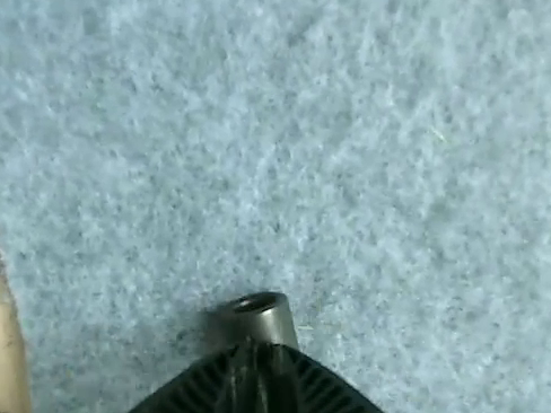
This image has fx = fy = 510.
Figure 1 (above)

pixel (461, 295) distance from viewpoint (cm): 12.7
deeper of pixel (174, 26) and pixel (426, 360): pixel (426, 360)
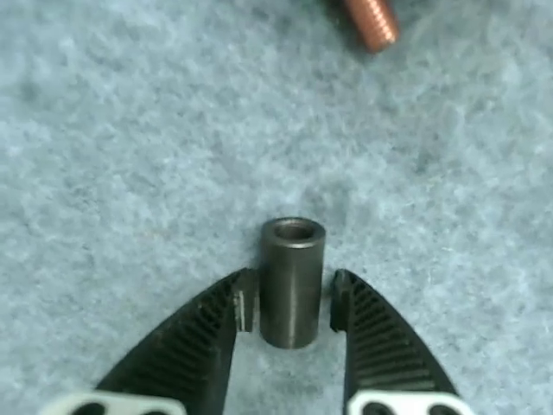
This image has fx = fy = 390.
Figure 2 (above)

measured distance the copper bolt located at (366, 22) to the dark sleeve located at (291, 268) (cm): 6.1
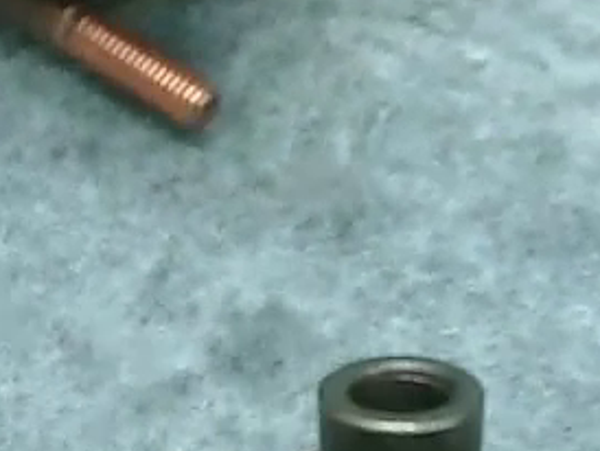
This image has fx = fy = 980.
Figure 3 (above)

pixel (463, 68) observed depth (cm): 18.0
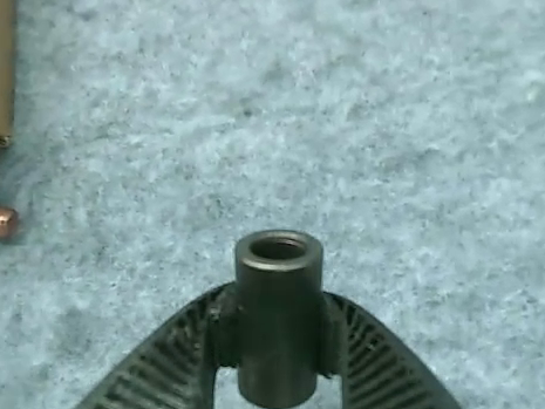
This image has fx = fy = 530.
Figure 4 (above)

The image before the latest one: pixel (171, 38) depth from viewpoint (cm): 19.4
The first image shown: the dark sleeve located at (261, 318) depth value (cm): 10.9
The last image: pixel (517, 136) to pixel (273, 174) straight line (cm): 7.0
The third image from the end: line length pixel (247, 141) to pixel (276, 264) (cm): 3.4
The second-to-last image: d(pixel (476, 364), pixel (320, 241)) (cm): 3.6
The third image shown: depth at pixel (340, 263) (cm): 18.2
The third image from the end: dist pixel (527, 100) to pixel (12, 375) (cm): 18.3
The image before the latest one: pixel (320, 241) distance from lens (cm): 18.3
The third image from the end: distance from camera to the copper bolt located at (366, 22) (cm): 8.8
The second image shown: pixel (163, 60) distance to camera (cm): 9.7
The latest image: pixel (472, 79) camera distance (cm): 14.8
